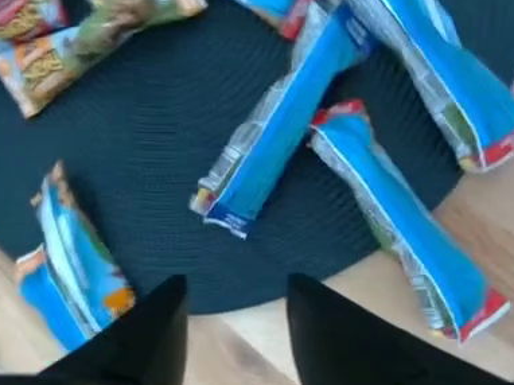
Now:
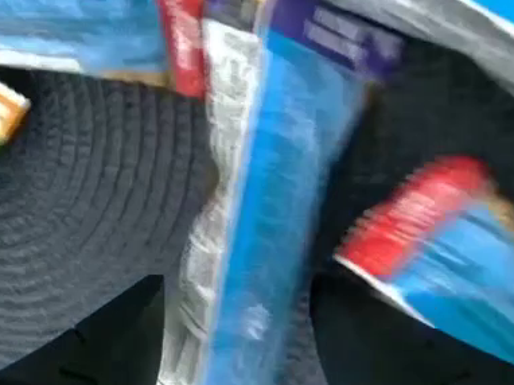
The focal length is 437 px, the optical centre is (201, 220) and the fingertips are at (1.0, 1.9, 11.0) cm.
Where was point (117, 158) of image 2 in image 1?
[237, 51]
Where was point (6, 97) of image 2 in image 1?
out of view
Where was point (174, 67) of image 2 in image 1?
[287, 21]
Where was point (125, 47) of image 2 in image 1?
[274, 0]
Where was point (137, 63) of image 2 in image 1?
[273, 10]
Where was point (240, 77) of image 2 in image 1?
[315, 31]
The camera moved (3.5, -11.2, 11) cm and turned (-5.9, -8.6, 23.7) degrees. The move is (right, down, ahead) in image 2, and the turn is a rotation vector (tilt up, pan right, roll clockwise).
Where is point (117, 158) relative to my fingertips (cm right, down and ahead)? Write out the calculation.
Same point in image 1: (237, 51)
Lens distortion: small
Corrected for the turn = (237, 51) rotated by (5.9, 8.6, -23.7) degrees = (220, -18)
Parallax in y = -18 - 158 = -176 px
Pixels from centre = -18 - 220 = -238 px
Depth = (focal length × move down - pixels from centre × move ahead) / parallax = (437 × (-11.2) - (-238) × 11) / (-176) = (-4894.4 - (-2618)) / (-176) = -2276.4 / (-176) = 12.9 cm
Right of the camera = (x - centre x) × depth / focal length = (117 - 201) × 12.9 / 437 = -2.5 cm
Down from the camera = (y - centre y) × depth / focal length = (158 - 220) × 12.9 / 437 = -1.8 cm
Offset = (right, down, depth) - fingertips = (-2.5, -1.8, 12.9) - (1.0, 1.9, 11.0) = (-3.5, -3.7, 1.9) cm
Between the fingers? no
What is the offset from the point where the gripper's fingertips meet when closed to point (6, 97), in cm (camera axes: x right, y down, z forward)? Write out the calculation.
Same point in image 1: out of view, so can't triangulate
Depth by eye ≈ 12.5 cm
Right of the camera = (x - centre x) × depth / focal length = (6 - 201) × 12.5 / 437 = -5.6 cm
Down from the camera = (y - centre y) × depth / focal length = (97 - 220) × 12.5 / 437 = -3.5 cm
Offset = (right, down, depth) - fingertips = (-5.6, -3.5, 12.5) - (1.0, 1.9, 11.0) = (-6.6, -5.4, 1.5) cm
Between the fingers? no
